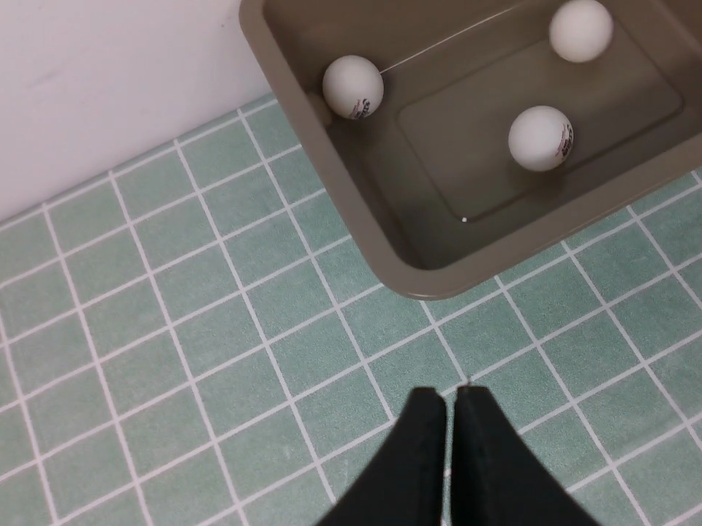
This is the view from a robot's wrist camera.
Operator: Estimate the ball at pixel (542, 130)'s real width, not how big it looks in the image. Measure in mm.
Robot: About 39 mm
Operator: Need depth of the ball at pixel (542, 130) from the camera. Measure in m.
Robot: About 0.396 m
